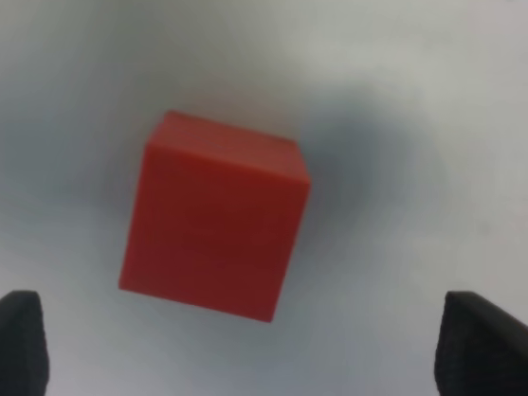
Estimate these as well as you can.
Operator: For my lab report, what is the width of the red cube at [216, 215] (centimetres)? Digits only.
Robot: 4.1
